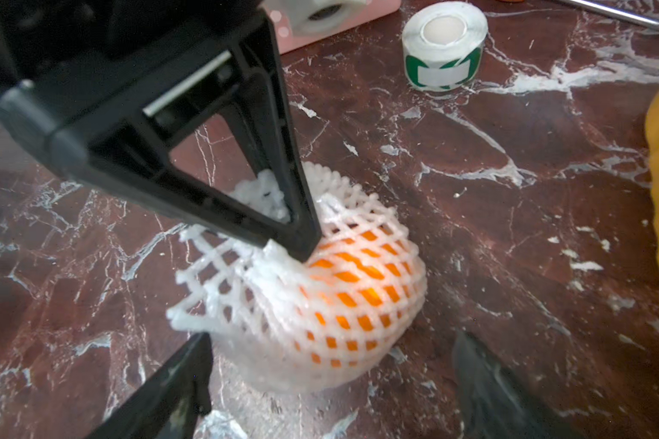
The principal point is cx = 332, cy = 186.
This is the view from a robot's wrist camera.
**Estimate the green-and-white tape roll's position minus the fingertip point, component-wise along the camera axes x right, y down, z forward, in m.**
(0.077, -0.146, 0.101)

